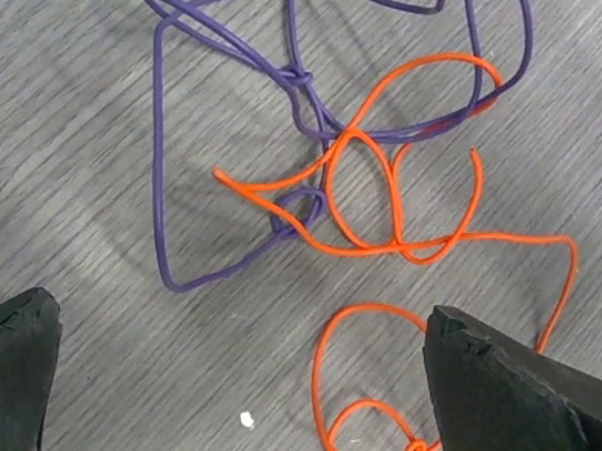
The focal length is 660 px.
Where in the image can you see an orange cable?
(401, 249)

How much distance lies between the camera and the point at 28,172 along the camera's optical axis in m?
0.157

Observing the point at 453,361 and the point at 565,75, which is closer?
the point at 453,361

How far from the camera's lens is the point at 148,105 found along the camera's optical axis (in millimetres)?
171

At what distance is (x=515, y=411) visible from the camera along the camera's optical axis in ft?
0.330

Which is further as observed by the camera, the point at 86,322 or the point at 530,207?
the point at 530,207

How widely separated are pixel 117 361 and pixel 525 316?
0.142 metres

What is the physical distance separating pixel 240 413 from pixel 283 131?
8.1 centimetres

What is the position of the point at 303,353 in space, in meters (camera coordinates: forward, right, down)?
(0.195, 0.000, 0.038)

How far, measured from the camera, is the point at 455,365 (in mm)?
127

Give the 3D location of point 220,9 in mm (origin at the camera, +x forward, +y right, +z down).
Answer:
(179, -22, -58)

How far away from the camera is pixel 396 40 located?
206mm

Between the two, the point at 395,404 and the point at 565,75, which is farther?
the point at 565,75

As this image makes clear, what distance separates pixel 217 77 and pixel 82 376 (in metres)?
0.086

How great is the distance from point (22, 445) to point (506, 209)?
6.64 inches

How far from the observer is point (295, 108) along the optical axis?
18.8 centimetres

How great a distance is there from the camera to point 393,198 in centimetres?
20.4

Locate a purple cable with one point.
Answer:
[158,172]

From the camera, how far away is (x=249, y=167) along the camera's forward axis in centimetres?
18.5
